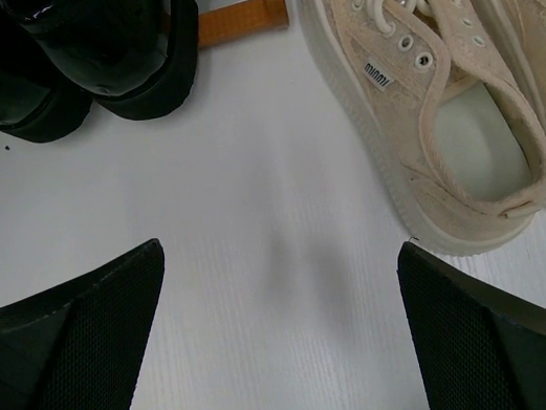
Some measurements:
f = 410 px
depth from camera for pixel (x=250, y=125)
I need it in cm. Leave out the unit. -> 30.1
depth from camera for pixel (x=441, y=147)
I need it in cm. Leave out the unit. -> 23.6
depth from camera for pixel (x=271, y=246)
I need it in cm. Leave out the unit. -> 29.2
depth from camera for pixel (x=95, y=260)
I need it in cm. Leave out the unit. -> 31.7
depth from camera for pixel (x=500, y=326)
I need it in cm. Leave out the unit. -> 7.9
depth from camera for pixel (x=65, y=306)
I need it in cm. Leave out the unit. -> 8.9
